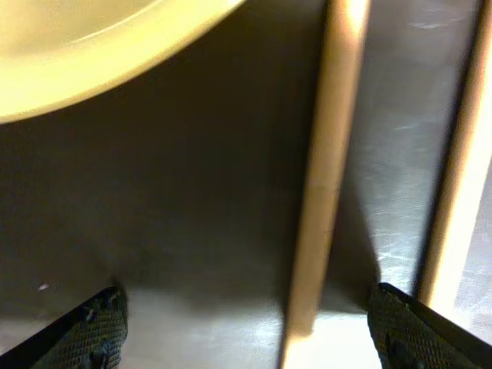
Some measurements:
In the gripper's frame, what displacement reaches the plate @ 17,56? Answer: 0.051 meters to the left, 0.065 meters up and 0.010 meters forward
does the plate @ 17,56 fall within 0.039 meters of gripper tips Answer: No
